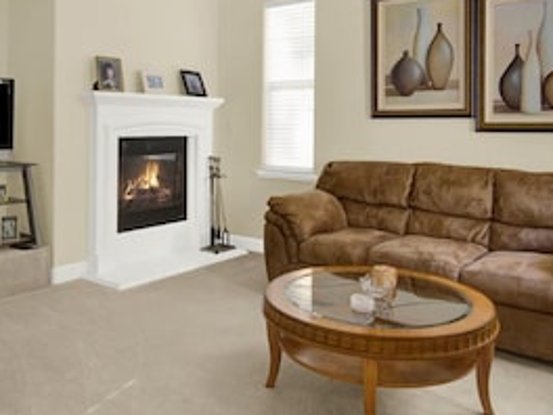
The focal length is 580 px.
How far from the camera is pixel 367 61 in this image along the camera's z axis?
4.63 metres

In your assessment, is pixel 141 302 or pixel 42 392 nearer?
pixel 42 392

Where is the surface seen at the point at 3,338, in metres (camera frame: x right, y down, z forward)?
(-1.55, 0.72, 3.30)

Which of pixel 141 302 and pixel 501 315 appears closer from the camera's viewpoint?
pixel 501 315

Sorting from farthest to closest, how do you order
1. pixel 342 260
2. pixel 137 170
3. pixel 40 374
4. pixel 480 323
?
pixel 137 170
pixel 342 260
pixel 40 374
pixel 480 323

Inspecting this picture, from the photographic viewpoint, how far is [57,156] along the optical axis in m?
4.23

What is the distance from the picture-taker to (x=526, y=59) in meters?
3.91

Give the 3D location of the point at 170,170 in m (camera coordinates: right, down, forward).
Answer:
(-0.97, -0.36, 5.20)

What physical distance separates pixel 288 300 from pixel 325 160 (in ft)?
8.19

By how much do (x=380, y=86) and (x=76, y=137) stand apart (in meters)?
2.43

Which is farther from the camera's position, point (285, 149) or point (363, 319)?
point (285, 149)

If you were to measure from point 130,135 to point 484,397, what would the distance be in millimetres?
3245

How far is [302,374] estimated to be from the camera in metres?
2.94

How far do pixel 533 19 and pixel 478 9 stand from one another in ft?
1.25

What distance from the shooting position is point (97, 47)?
14.5ft

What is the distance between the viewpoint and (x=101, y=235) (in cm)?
453

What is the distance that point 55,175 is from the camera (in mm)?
4237

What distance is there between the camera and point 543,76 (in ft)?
12.7

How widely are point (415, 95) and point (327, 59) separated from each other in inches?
33.9

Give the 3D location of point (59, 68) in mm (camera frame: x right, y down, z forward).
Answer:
(-1638, -1056, 4145)

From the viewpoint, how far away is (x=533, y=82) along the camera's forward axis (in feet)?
12.8

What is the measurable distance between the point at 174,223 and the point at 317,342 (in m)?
3.13

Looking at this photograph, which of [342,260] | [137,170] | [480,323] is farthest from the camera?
[137,170]
